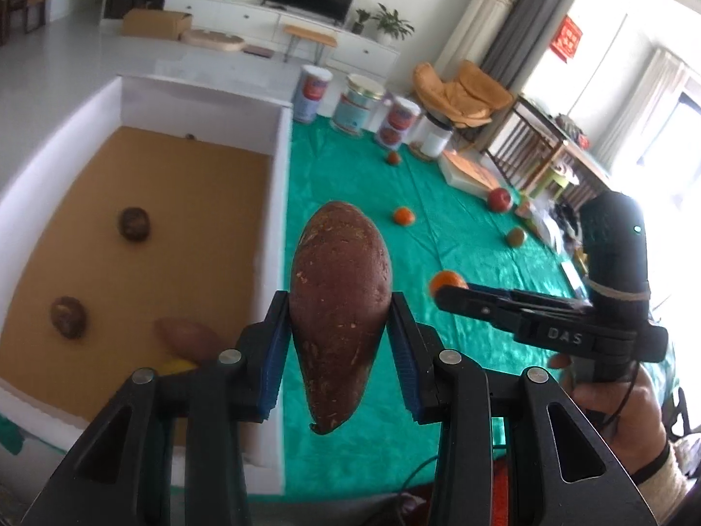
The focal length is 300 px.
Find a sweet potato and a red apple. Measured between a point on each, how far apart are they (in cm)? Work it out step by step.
Sweet potato: pixel (342, 272), depth ~ 9.8 cm
Red apple: pixel (499, 200), depth ~ 66.7 cm
Offset in the image plane ~ 40.5 cm
Depth offset = 66.7 - 9.8 = 56.9 cm
Total distance = sqrt(offset in the image plane**2 + depth offset**2) = sqrt(40.5**2 + 56.9**2) = 69.8 cm
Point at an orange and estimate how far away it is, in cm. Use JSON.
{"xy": [444, 277], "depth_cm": 21.7}
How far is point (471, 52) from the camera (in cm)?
234.4
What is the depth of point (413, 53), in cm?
268.0
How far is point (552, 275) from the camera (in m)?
0.63
